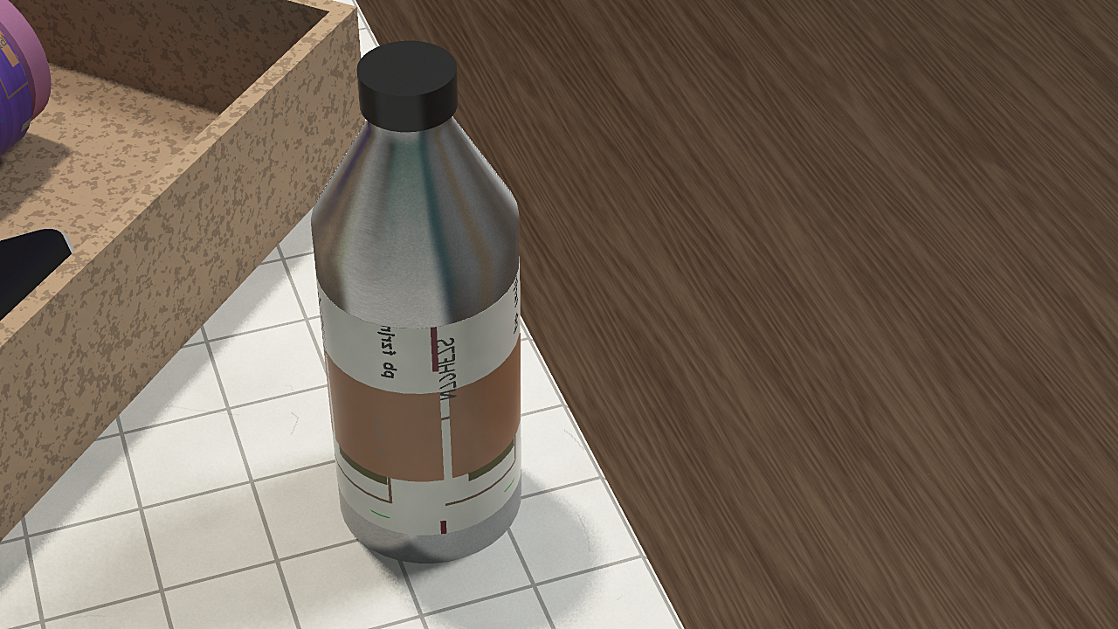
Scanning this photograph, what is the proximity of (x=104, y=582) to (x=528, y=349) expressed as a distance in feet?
0.627

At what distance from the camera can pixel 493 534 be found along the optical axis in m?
0.648

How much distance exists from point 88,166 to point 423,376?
0.297m

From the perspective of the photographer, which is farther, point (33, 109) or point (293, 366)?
point (33, 109)

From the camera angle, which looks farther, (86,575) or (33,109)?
(33,109)

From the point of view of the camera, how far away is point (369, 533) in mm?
643

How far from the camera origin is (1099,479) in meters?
1.875

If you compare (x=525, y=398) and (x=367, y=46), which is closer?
(x=525, y=398)

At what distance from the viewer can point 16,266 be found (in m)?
0.748

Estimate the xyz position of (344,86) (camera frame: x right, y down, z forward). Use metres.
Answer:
(-0.093, -0.099, 0.792)

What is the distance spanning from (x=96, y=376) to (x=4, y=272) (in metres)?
0.097

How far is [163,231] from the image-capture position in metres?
0.690

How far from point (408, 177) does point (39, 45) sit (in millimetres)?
308

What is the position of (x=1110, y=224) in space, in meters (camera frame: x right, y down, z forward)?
(0.666, -0.109, 2.195)

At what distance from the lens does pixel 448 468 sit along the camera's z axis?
0.614 m

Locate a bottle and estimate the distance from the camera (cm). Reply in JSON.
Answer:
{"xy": [420, 319], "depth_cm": 56.8}

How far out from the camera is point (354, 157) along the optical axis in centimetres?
56.1

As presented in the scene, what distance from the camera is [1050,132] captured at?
233.8 centimetres
